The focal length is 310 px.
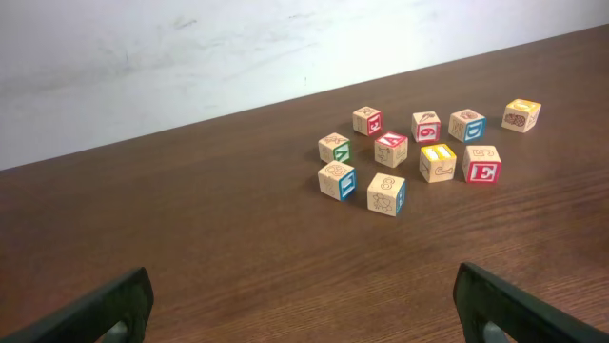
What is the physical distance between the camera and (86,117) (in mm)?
550

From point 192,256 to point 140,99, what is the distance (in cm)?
37.0

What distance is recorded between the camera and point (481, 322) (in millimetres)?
83

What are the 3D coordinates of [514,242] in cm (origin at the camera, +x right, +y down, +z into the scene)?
(18.7, 6.2, 27.4)

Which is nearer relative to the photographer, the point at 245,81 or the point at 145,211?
the point at 145,211

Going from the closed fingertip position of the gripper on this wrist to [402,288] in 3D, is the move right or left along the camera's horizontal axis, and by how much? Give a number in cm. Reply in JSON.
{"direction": "right", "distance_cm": 8.1}

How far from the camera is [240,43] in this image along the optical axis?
0.54 metres

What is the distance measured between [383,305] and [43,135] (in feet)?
2.10

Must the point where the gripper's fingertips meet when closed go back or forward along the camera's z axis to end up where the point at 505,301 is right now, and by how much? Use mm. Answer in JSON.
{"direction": "back", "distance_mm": 23}

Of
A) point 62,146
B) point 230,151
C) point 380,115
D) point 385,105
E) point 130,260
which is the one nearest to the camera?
point 130,260

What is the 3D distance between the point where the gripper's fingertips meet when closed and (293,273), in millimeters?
197

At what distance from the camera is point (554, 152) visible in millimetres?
364

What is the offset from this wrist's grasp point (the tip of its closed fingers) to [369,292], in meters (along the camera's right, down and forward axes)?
(0.055, 0.066, 0.161)

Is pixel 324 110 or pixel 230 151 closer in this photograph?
pixel 230 151

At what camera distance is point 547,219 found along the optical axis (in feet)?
0.95

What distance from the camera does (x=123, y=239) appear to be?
357mm

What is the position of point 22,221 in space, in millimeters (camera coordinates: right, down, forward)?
(-387, 66, 418)

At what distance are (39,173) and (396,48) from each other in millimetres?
690

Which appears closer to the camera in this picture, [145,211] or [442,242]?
[442,242]

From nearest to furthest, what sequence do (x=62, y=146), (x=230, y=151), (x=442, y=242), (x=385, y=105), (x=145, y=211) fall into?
(x=442, y=242) < (x=145, y=211) < (x=230, y=151) < (x=385, y=105) < (x=62, y=146)

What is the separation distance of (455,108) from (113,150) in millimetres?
592

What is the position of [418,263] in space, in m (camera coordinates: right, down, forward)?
(0.100, 0.080, 0.272)

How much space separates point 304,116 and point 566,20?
619mm

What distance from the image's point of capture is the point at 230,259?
30.8cm

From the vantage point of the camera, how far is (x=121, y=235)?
36.2cm

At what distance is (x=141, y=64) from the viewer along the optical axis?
0.52m

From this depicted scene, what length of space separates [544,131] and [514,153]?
2.90 inches
